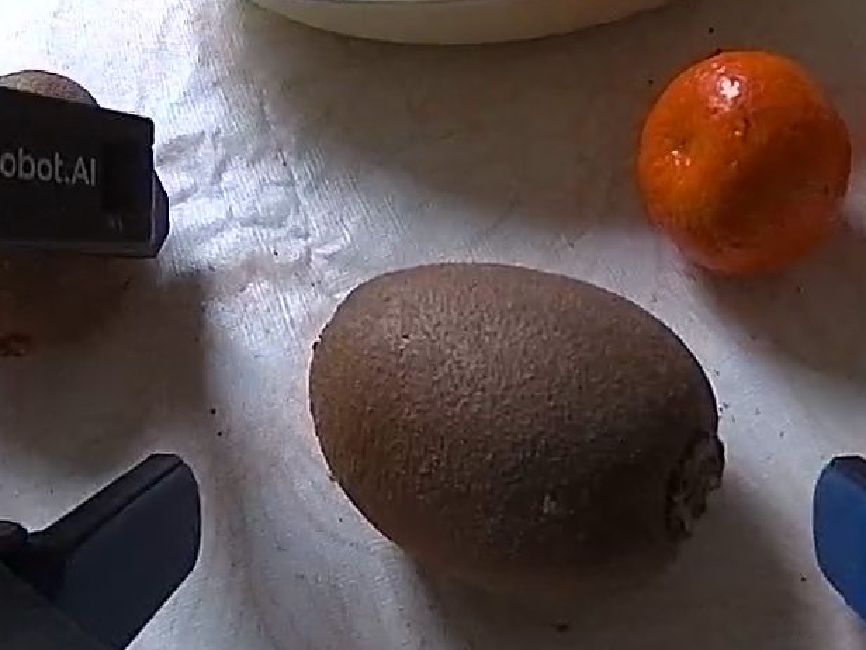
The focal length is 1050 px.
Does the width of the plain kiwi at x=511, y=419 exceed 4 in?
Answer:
Nope.
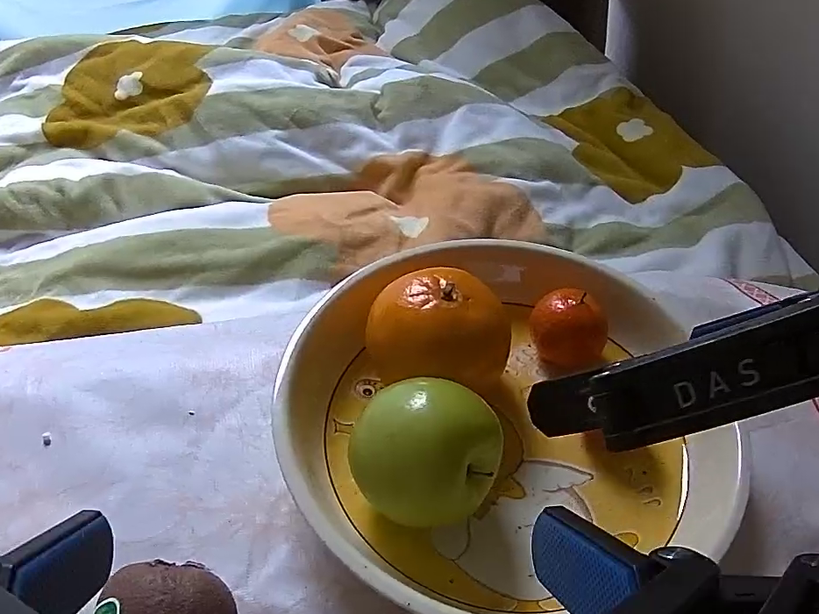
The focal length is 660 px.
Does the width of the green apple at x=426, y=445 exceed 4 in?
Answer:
Nope.
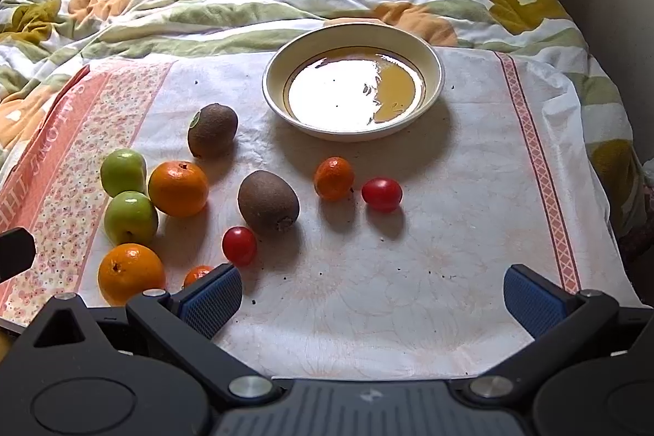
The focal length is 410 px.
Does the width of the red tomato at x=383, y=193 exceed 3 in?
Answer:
Nope.
